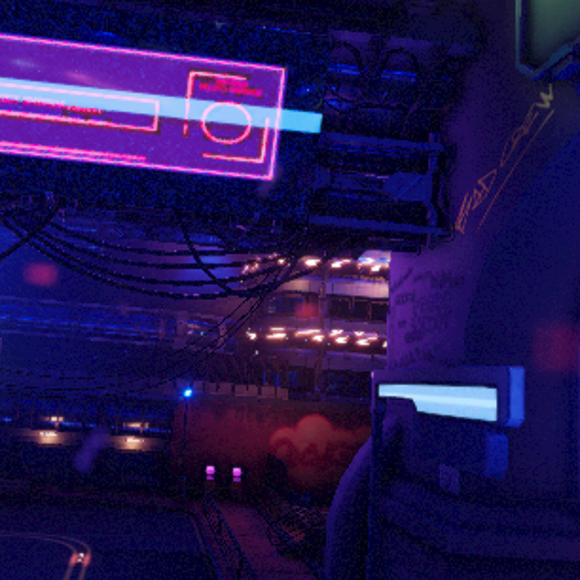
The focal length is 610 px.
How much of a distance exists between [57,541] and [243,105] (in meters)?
18.9

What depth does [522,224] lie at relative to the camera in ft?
45.7

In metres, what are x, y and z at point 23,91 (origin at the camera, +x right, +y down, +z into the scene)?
(-6.16, -4.55, 13.16)

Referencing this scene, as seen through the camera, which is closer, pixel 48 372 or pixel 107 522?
pixel 107 522

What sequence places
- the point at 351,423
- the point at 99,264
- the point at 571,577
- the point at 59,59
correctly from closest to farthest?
the point at 59,59 → the point at 571,577 → the point at 351,423 → the point at 99,264

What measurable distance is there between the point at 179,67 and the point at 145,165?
93.6 inches

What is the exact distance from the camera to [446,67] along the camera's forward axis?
54.4ft

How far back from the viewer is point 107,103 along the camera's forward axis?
44.7 ft

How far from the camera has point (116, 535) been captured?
82.6 feet

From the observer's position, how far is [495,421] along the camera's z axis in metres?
9.65

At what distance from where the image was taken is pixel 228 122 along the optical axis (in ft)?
46.9

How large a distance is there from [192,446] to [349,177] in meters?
24.2

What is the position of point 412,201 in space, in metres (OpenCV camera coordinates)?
(2.91, -2.21, 16.01)

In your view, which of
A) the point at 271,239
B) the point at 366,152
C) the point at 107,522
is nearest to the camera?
the point at 366,152

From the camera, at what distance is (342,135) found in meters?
15.7

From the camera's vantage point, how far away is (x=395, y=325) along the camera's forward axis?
1896 cm

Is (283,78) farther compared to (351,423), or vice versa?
(351,423)

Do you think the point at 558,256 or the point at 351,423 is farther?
the point at 351,423

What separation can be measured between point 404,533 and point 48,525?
55.6 feet

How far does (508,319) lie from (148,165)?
917 centimetres

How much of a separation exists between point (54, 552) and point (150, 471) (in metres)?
13.7

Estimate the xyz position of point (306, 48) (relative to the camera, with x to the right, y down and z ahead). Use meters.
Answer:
(0.25, -5.61, 14.40)

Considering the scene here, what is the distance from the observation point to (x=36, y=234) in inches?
581
